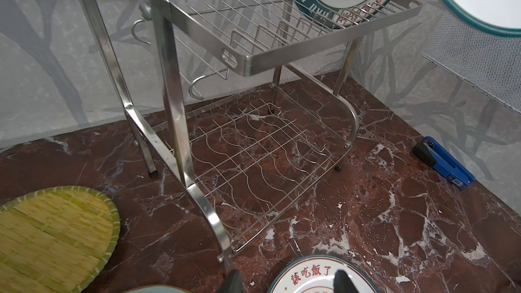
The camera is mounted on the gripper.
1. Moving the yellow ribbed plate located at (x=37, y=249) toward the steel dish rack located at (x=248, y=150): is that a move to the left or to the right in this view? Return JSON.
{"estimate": "right"}
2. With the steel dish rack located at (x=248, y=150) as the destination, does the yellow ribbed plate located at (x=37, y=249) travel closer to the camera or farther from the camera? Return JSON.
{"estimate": "farther"}
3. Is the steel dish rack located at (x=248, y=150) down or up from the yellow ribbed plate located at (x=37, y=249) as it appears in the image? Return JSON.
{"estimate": "up"}
